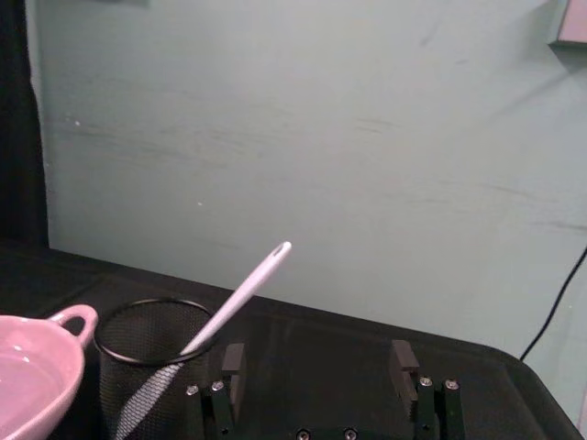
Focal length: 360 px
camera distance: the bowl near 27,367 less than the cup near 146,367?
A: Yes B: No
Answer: B
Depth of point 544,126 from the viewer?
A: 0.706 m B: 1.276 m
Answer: A
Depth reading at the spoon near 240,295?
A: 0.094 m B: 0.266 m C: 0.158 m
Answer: B
